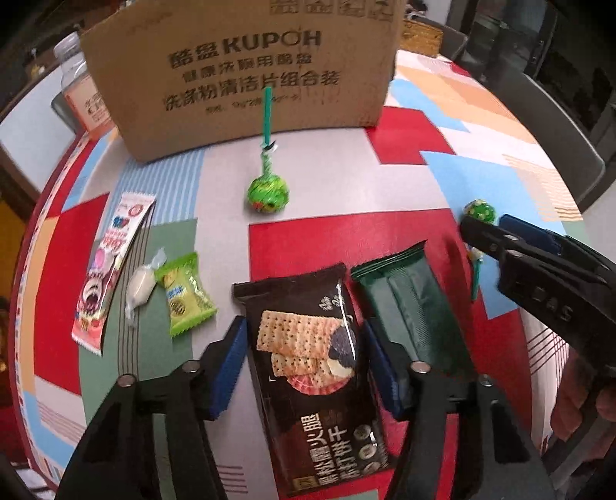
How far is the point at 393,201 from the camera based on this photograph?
0.158 metres

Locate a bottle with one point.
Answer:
(77, 89)

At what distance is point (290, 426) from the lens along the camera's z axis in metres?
0.090

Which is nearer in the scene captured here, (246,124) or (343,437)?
(343,437)

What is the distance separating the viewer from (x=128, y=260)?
0.138 m

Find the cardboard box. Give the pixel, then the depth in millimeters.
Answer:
(250,69), 121 millimeters

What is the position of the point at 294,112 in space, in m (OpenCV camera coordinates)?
(-0.009, -0.121, 0.165)

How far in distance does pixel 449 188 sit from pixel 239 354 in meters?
0.196

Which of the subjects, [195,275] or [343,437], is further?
[195,275]

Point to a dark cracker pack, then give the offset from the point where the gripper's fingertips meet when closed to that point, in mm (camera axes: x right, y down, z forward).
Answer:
(308,365), offset (2, 13, -29)

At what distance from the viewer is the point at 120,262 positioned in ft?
0.426

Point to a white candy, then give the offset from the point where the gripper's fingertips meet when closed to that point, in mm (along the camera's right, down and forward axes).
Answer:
(141,287), offset (-100, -19, -11)

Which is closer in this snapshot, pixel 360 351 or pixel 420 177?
pixel 360 351

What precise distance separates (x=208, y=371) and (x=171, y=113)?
0.181 meters

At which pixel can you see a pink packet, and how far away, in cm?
[110, 269], 12.4 cm

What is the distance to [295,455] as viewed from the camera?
83 millimetres

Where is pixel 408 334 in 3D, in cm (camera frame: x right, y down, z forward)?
(5.5, 3.9, 11.3)

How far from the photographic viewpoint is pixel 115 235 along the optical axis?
0.135 m

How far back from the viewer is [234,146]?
181 mm

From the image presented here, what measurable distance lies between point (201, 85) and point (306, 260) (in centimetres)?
14.8

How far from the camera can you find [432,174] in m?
0.172

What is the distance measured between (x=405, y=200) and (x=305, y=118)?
10.7cm

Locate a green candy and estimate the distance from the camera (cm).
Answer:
[185, 294], 11.6 cm
